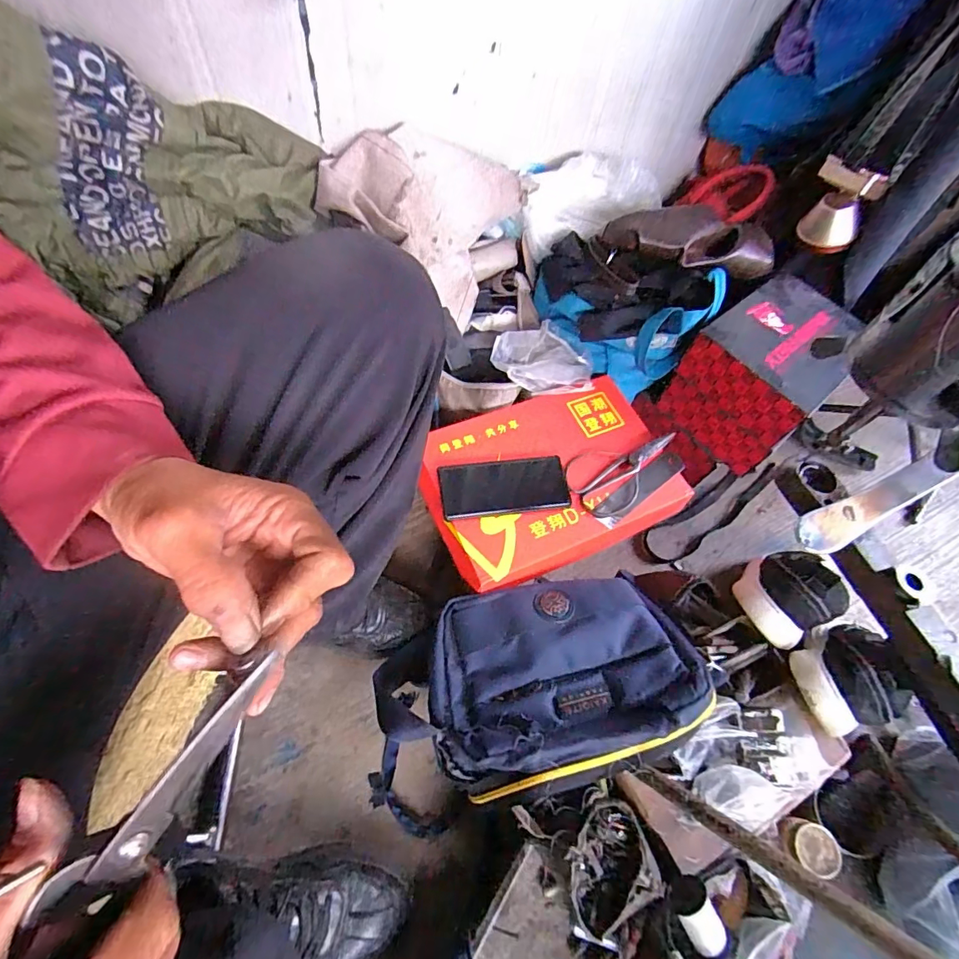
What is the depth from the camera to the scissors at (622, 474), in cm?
63.9
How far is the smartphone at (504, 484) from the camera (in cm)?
61.1
